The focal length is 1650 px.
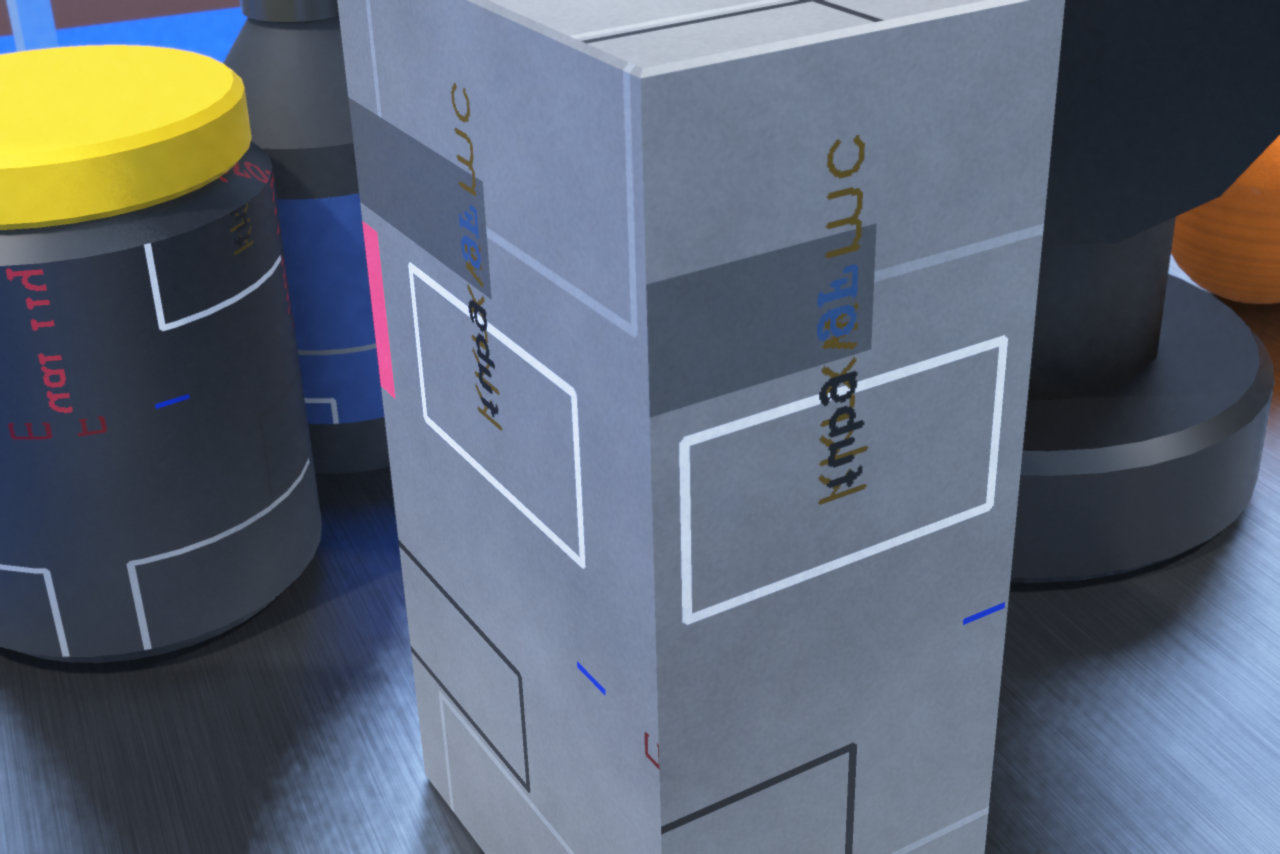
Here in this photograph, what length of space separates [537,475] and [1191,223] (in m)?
0.325

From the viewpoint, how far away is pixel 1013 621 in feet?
1.216

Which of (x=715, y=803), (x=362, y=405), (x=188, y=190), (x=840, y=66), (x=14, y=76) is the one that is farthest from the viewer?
(x=362, y=405)

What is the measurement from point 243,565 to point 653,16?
20.2 centimetres

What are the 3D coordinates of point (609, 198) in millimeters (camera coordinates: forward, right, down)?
(196, -4, -27)

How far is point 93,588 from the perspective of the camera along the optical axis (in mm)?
350

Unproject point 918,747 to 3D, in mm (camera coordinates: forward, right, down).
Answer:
(257, 43, 50)

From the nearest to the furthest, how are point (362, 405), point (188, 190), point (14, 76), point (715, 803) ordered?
point (715, 803) < point (188, 190) < point (14, 76) < point (362, 405)

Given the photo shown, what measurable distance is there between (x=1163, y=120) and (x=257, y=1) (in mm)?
211

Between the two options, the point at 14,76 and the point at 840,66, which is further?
the point at 14,76

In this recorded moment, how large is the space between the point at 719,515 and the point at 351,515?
0.220m

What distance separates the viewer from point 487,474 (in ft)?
0.836

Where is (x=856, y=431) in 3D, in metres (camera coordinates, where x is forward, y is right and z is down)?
(0.222, 0.029, 0.001)

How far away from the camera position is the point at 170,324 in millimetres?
332

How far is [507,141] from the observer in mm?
216

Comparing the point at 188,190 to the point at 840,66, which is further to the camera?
the point at 188,190

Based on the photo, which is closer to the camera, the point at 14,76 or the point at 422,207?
the point at 422,207

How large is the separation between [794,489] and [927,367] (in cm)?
2.5

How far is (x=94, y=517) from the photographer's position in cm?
34.2

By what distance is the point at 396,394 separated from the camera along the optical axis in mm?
282

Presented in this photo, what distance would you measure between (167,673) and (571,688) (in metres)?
0.147

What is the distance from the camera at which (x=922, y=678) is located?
0.823ft

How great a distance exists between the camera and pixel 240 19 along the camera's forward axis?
4.342 m
